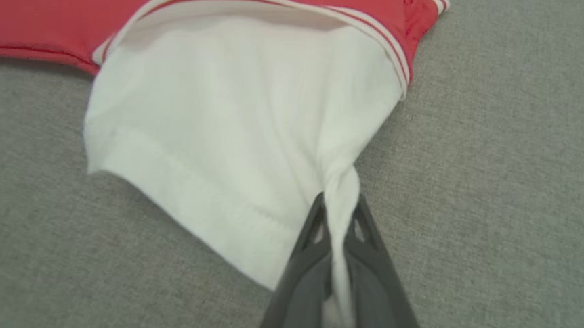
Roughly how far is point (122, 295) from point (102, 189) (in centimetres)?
4.4

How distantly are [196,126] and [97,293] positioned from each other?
7.3 cm

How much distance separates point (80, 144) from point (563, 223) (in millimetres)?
209

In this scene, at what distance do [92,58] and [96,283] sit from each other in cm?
11.0

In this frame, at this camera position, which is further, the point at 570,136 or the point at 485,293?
the point at 570,136

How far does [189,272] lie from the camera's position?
0.12 meters

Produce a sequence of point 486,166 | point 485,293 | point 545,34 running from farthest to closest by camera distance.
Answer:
point 545,34 > point 486,166 > point 485,293

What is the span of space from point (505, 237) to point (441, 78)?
8.5cm

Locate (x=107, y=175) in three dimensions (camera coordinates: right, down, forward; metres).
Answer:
(-0.075, 0.005, 0.143)

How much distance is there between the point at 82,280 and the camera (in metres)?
0.12

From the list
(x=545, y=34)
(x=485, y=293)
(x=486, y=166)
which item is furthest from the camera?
(x=545, y=34)

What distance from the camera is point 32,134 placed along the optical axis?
0.507ft

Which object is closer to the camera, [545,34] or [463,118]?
[463,118]

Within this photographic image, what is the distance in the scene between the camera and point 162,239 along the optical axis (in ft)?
0.43

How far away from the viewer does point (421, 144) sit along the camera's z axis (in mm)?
147

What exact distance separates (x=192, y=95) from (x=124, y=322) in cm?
9.4

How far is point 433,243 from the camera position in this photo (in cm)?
12.5

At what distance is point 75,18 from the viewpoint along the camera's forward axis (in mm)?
190

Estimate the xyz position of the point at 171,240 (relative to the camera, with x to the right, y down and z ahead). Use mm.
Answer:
(-46, 29, 131)

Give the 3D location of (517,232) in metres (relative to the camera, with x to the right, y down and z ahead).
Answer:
(0.092, 0.028, 0.126)

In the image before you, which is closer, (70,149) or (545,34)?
(70,149)

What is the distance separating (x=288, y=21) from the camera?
0.18 meters

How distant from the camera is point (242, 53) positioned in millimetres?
167
